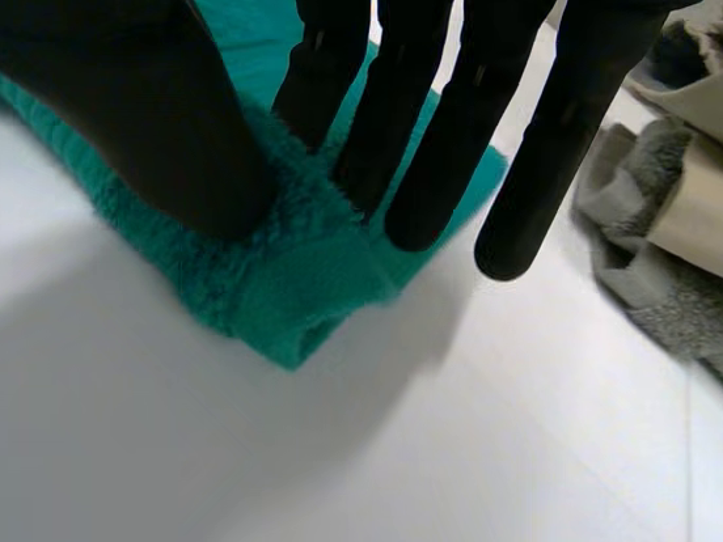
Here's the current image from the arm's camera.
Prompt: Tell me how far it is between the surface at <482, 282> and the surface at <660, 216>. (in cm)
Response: 7.8

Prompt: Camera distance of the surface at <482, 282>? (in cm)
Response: 19.3

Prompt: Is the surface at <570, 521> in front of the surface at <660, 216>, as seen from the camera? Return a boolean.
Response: True

